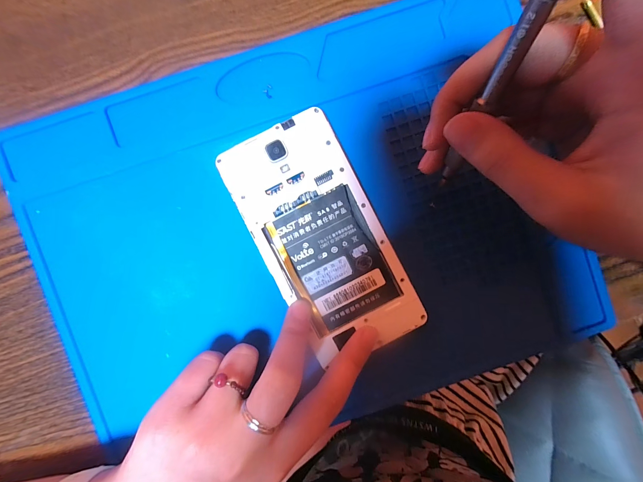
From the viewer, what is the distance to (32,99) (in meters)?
0.160

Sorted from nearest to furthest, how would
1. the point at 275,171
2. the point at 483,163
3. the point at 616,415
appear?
the point at 483,163 → the point at 275,171 → the point at 616,415

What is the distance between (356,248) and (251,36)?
5.58 inches

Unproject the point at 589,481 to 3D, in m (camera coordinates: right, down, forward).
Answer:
(0.352, 0.314, 0.355)

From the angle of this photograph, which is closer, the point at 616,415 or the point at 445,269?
the point at 445,269

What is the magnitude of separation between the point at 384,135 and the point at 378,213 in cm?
4.7

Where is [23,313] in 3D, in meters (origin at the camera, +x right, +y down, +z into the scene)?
(-0.180, 0.044, 0.164)

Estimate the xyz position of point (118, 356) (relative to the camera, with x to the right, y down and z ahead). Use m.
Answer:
(-0.127, 0.072, 0.169)

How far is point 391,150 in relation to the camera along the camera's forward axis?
0.164m

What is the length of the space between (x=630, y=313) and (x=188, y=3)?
1.097 ft

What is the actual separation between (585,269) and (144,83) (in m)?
0.292

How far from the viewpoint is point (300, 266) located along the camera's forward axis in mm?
161

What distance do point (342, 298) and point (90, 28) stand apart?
218 mm

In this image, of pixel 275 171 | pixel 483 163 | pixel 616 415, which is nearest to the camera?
pixel 483 163

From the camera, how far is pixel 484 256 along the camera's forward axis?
6.58 inches

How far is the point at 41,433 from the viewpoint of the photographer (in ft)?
0.548

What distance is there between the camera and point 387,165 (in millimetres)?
164

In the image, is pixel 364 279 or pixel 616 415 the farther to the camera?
pixel 616 415

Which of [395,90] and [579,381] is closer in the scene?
[395,90]

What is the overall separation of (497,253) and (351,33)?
159 millimetres

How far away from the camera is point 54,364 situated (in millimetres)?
166

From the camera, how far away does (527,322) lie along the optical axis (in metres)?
0.168

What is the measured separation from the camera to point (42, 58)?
6.28 inches
